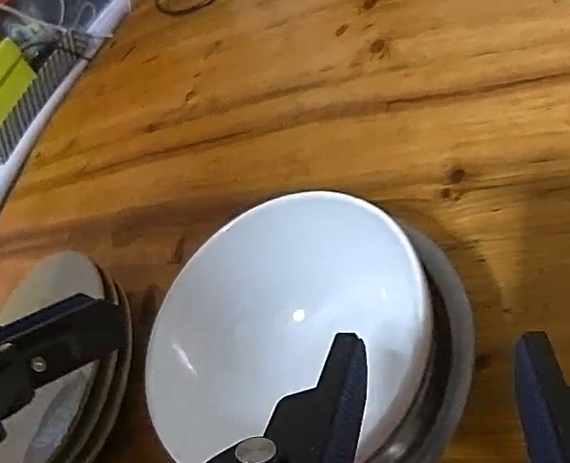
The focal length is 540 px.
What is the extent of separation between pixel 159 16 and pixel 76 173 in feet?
0.847

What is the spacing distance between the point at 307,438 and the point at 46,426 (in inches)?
9.65

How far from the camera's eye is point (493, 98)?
265mm

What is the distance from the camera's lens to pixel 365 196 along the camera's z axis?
0.894ft

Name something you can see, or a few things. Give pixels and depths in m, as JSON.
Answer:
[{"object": "metal bowl", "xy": [450, 359], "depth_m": 0.161}]

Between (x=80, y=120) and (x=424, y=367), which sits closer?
(x=424, y=367)

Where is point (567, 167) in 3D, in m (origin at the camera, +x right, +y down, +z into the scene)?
(0.127, -0.029, 0.216)

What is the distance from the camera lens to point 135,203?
1.275 feet

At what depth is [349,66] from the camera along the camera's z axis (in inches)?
13.65

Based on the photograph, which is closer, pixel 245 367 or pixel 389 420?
pixel 389 420

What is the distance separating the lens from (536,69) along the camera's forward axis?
0.852 ft

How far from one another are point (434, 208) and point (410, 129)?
59mm

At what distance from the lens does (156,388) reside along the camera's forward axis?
19.1 centimetres

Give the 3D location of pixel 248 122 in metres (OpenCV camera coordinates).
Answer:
(-0.027, -0.075, 0.370)

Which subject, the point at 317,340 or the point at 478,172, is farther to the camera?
the point at 478,172

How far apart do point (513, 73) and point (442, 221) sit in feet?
0.337

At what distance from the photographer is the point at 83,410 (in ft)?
0.844

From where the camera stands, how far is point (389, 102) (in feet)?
1.001
